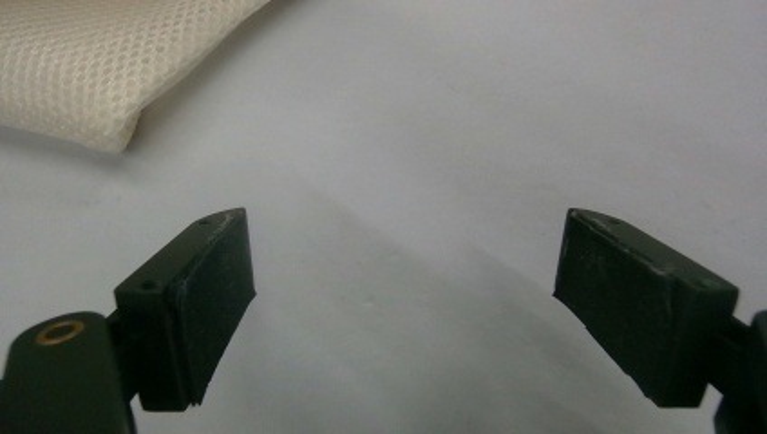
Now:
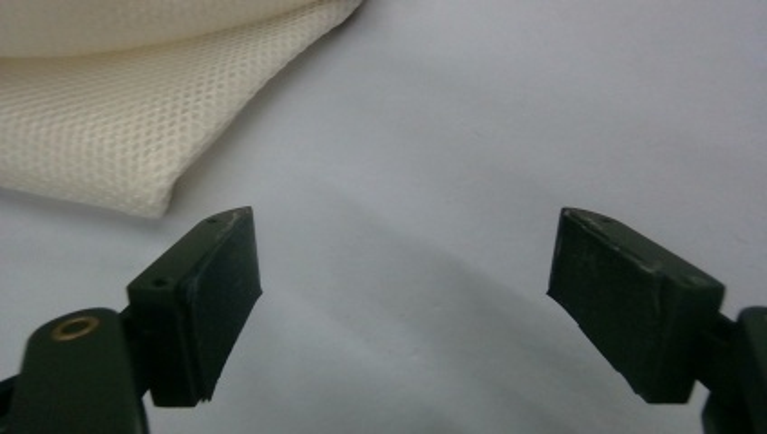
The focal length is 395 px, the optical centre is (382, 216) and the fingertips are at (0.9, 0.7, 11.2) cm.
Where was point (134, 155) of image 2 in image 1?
[91, 83]
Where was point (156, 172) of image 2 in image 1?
[113, 102]
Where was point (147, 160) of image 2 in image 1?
[105, 89]
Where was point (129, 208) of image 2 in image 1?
[84, 139]
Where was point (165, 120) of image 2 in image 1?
[127, 50]
